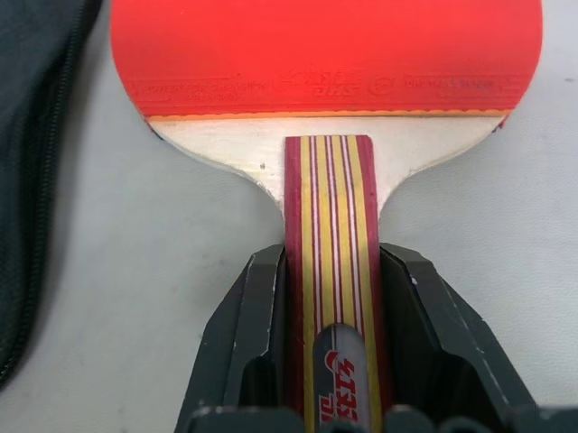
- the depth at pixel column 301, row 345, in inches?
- 3.2 inches
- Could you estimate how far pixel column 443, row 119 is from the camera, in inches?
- 4.2 inches
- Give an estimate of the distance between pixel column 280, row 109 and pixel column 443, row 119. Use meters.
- 0.050 meters
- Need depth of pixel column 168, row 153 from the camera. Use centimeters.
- 12.1 centimeters
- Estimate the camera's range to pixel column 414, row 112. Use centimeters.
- 10.7 centimeters
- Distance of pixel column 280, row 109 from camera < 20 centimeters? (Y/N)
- Y
